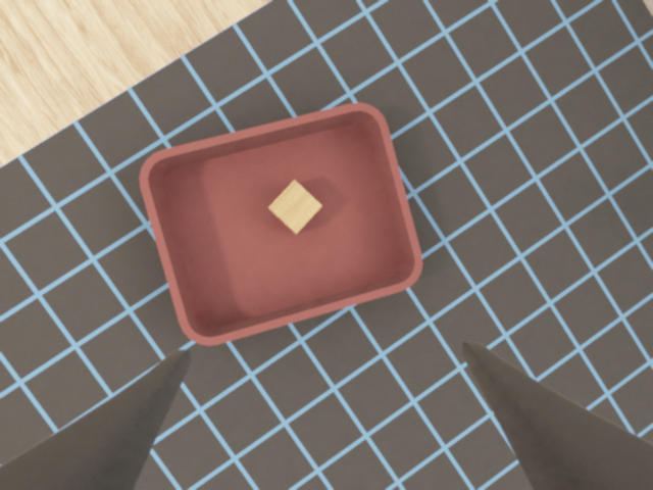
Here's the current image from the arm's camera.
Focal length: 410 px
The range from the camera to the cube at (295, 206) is 34.7 cm.
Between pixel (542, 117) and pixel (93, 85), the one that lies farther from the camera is pixel (93, 85).
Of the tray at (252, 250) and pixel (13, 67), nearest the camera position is the tray at (252, 250).
